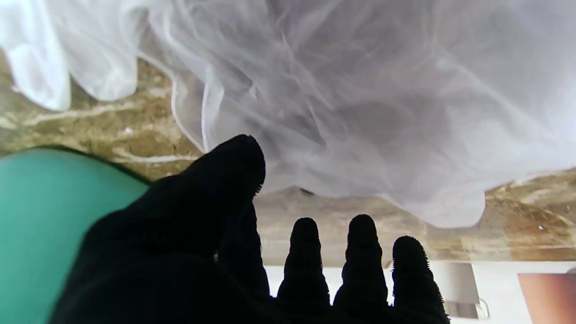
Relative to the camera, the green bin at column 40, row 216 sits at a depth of 13.1 cm.
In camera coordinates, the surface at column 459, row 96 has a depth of 9.6 cm.
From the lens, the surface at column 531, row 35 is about 7.4 cm away.
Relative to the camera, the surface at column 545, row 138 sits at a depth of 11.0 cm.
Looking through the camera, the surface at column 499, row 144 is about 11.6 cm away.
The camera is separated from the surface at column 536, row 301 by 30.4 cm.
